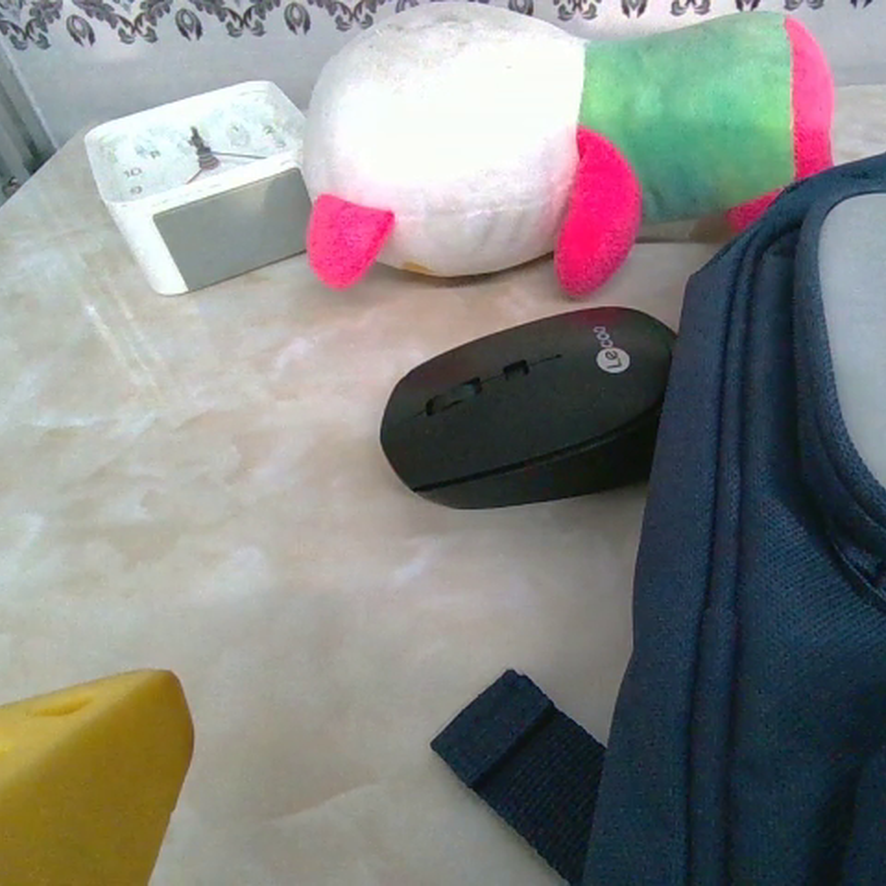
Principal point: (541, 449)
Find x, y, z, in m, such that the black mouse is at the fingertip point plus (x, y, z) along the camera axes x right, y down, z forward. (-0.005, -0.046, 0.107)
Find x, y, z, in m, such that the pink-green-white plush toy is at the fingertip point plus (x, y, z) along the camera axes x right, y down, z forward. (0.010, -0.143, 0.152)
From the spot where the gripper fingertips meet, where is the small white clock? I want three numbers in m, along the camera axes x right, y down, z forward. (-0.128, -0.133, 0.171)
